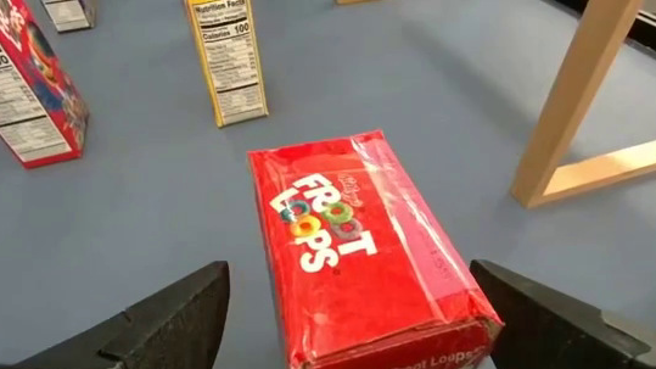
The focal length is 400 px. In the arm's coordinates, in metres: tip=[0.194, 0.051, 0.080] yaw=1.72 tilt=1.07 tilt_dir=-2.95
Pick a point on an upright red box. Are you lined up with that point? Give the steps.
Upright red box: pixel (362, 266)
Going straight down, the gripper lands at: (359, 282)
Offset right in the picture: about -0.001 m
Offset up in the picture: about -0.012 m (as if seen from straight overhead; perspective puts the point's pixel above the landing spot)
Picture right, in the arm's axes = (cos(yaw), sin(yaw)) = (cos(1.72), sin(1.72)) = (-0.149, 0.989)
Picture up, in the arm's axes = (-sin(yaw), cos(yaw)) = (-0.989, -0.149)
Move = offset right * picture right + offset up * picture up = -0.001 * (-0.149, 0.989) + (-0.012) * (-0.989, -0.149) = (0.012, 0.001) m
Target = tip + move = (0.194, 0.051) + (0.012, 0.001) = (0.206, 0.052) m
Distance to move = sqrt(0.012^2 + 0.001^2) = 0.012 m
Lined up (within 0.02 m)? 0.012 < 0.02, so yes
